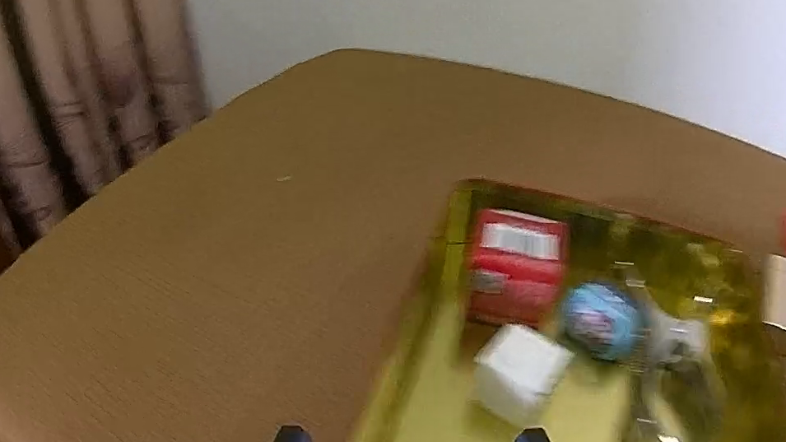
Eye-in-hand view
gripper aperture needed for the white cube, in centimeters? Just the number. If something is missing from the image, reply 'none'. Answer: 4
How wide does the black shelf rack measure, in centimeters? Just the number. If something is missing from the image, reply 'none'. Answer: none
